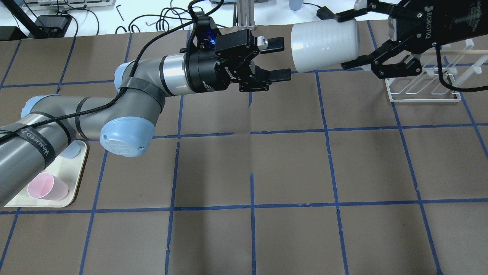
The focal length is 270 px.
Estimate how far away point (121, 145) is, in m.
0.428
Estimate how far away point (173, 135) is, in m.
0.899
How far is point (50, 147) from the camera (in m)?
0.400
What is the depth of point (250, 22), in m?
1.032
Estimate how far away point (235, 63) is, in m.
0.442
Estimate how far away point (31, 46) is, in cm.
110.9
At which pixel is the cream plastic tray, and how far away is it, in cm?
(58, 187), 78.2 cm
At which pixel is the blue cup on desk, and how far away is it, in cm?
(295, 5), 118.9 cm
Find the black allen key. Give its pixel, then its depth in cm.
(117, 7), 129.0 cm
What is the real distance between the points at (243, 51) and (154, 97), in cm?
17.4
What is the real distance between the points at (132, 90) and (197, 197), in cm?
44.0
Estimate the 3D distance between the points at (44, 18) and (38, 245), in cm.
104.4
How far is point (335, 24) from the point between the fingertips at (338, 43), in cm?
3.0
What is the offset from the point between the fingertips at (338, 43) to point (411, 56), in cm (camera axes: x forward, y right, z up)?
-0.2, 10.3, -1.8
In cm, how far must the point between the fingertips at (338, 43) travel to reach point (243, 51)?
14.4
